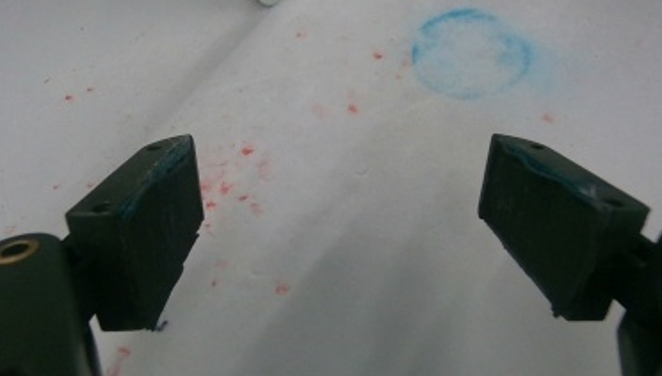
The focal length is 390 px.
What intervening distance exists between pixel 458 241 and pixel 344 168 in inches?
1.87

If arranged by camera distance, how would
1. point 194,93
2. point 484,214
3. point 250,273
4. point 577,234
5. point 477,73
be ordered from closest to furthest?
1. point 577,234
2. point 484,214
3. point 250,273
4. point 477,73
5. point 194,93

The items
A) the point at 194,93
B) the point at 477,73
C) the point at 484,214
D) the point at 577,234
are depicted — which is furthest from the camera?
the point at 194,93

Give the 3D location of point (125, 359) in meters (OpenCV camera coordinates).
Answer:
(-0.068, 0.057, 0.126)

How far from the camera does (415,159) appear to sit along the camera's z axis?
0.141m

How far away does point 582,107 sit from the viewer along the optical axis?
0.451 ft

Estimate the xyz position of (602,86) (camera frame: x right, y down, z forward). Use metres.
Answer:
(0.098, -0.037, 0.140)

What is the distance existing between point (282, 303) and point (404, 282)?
40 millimetres

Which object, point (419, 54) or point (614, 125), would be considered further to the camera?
point (419, 54)

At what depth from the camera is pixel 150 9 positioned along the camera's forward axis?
0.706ft

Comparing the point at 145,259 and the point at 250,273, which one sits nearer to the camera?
the point at 145,259

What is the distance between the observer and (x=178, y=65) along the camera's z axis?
0.189 metres

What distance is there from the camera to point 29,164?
177 mm

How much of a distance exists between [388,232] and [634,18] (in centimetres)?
12.8

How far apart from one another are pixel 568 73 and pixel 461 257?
0.273 ft

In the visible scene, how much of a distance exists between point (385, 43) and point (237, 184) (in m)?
0.088

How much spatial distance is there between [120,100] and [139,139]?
3.1 centimetres

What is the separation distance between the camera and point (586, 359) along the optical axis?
4.10 inches

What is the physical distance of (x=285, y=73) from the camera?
0.564ft

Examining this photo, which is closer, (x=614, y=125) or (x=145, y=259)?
(x=145, y=259)

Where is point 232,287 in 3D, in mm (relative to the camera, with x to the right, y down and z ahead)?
(-34, 34, 131)

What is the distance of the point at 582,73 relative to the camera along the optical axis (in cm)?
14.4

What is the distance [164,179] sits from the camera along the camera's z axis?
0.085m
